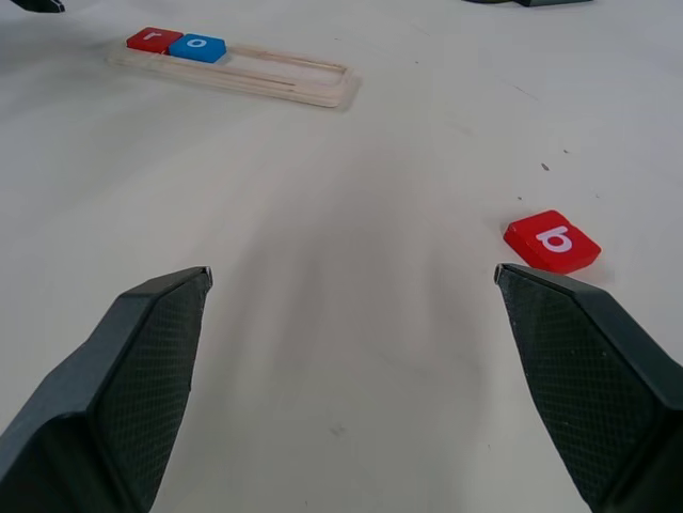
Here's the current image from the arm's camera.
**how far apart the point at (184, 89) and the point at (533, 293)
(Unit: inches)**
10.8 in.

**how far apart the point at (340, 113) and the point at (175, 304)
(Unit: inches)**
8.8 in.

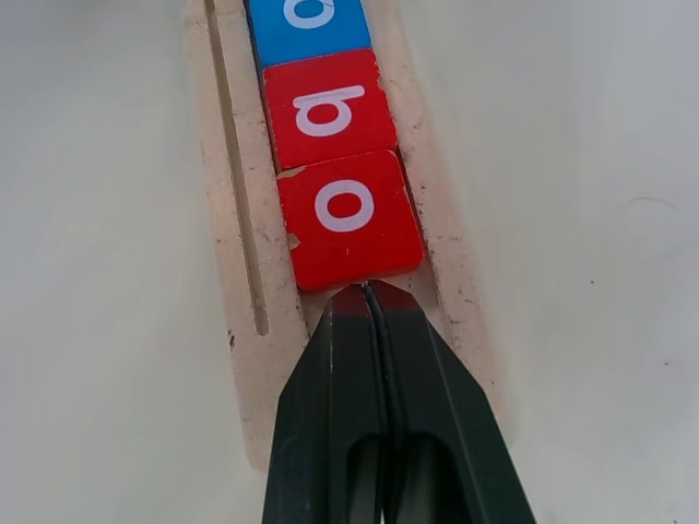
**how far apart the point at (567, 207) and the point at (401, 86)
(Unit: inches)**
2.3 in.

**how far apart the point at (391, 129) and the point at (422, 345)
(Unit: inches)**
2.5 in.

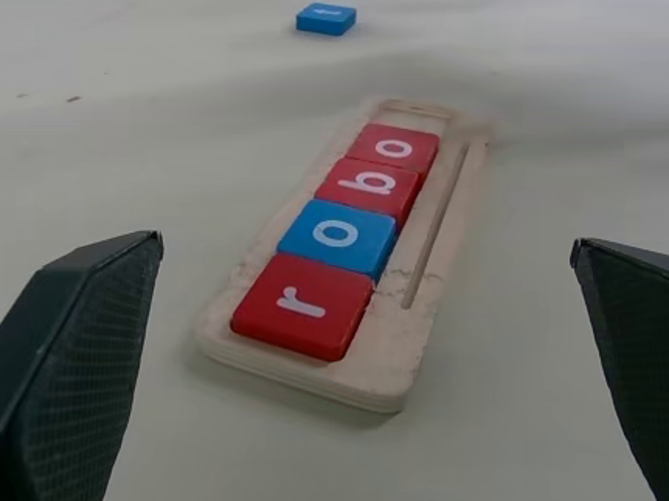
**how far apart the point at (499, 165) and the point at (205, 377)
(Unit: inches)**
6.4 in.

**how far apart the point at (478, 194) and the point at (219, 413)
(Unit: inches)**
5.6 in.

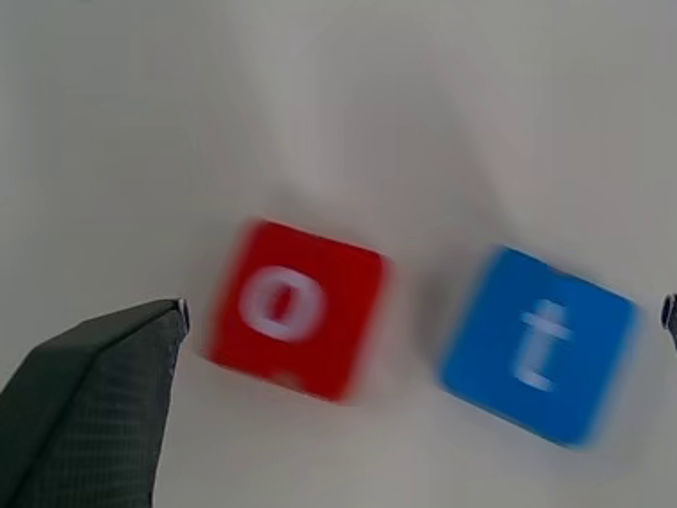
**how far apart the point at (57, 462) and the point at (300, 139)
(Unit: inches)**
4.7 in.

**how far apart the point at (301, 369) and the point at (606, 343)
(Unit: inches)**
2.3 in.

